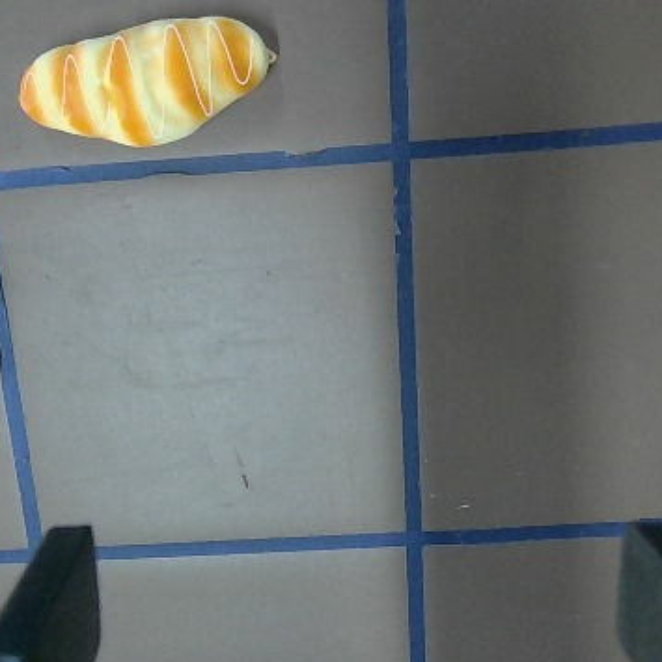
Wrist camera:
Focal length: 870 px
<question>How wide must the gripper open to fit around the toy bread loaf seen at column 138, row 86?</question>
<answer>58 millimeters wide.</answer>
